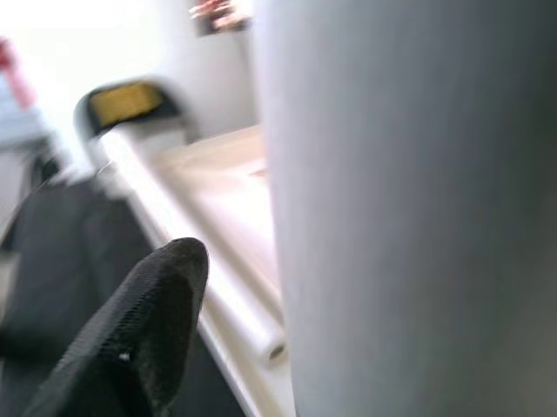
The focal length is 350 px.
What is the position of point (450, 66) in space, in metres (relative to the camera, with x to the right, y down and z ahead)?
(0.034, -0.027, 0.070)

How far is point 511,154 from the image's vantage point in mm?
68

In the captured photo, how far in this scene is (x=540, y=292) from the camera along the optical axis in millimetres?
74

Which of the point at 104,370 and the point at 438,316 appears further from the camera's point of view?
the point at 438,316

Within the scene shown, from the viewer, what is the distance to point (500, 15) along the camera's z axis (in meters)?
0.065

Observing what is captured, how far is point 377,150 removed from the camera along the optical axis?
0.080m

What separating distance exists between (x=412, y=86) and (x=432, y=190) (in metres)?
0.023

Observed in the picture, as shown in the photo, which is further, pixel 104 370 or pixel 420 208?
pixel 420 208

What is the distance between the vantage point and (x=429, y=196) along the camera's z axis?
77 mm

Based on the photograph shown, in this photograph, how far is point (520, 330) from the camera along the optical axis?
7.8 centimetres

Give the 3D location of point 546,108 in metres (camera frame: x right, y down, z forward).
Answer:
(0.050, -0.018, 0.065)

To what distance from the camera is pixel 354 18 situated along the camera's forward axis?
3.24 inches

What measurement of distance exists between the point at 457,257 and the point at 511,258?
0.010 metres

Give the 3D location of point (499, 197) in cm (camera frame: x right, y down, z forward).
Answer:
(4.5, -0.1, 7.1)

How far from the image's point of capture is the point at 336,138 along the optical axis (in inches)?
3.09

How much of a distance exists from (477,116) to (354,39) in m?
0.033

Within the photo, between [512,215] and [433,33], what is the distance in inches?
1.57

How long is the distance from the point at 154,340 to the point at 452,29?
80 millimetres

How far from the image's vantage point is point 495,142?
0.225 ft
